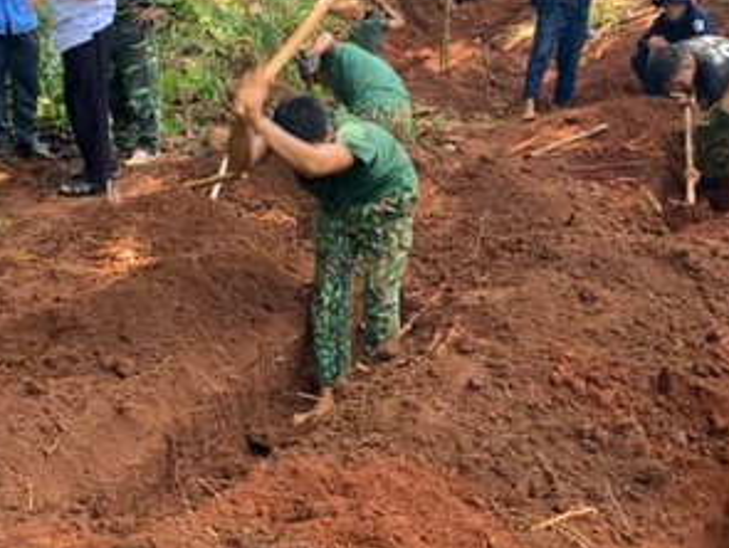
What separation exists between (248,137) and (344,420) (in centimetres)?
121

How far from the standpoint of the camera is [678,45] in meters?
7.38

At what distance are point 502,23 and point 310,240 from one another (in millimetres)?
10240

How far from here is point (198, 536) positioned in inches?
131

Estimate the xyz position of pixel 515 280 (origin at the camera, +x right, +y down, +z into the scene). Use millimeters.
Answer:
(760, 23, 5850)

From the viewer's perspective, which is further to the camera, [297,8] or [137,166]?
[297,8]

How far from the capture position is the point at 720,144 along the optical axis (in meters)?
3.57

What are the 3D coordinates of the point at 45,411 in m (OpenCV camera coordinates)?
(-1.25, 0.54, 4.30)

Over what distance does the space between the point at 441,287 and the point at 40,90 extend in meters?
3.45

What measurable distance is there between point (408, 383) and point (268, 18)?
873 cm

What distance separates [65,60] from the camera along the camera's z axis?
252 inches

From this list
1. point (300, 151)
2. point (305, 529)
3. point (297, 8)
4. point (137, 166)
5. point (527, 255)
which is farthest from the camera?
point (297, 8)

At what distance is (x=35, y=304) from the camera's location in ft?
16.7

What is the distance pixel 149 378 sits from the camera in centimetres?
478

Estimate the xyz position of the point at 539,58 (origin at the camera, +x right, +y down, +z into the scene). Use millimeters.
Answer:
(1488, -1865, 9682)

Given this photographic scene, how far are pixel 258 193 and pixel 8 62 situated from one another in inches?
70.2

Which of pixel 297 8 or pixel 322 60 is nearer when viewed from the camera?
pixel 322 60

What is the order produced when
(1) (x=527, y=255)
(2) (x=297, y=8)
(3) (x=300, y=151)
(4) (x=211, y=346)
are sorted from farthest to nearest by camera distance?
(2) (x=297, y=8) → (1) (x=527, y=255) → (4) (x=211, y=346) → (3) (x=300, y=151)

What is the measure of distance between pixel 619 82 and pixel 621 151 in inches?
105

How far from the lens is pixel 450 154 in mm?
8748

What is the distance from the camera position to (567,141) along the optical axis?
8878 millimetres

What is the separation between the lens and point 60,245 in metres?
5.87

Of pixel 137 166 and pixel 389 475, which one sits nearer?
pixel 389 475
